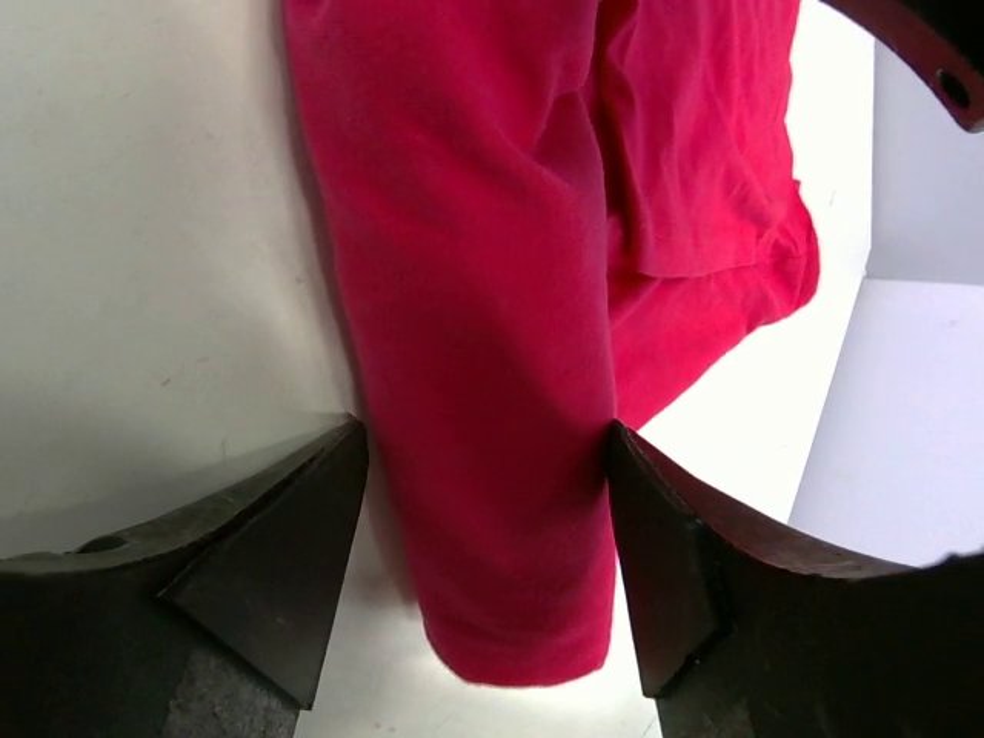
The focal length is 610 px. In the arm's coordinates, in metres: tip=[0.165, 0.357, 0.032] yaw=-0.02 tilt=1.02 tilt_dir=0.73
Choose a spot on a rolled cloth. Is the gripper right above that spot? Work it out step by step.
Rolled cloth: at (477, 339)
Going straight down, the gripper lands at: (483, 441)
Error right in the image ~ -0.015 m
Error up in the image ~ 0.030 m
Image right, in the arm's axes = (cos(yaw), sin(yaw)) = (cos(-0.02), sin(-0.02)) = (1.000, -0.020)
Image up, in the arm's axes = (-sin(yaw), cos(yaw)) = (0.020, 1.000)
Move = error right * image right + error up * image up = -0.015 * (1.000, -0.020) + 0.030 * (0.020, 1.000) = (-0.014, 0.030) m
New position = tip + move = (0.165, 0.357) + (-0.014, 0.030) = (0.151, 0.387) m
Distance to move = sqrt((-0.014)**2 + 0.030**2) = 0.033 m
Lined up (within 0.02 m)? 0.033 >= 0.02, so no
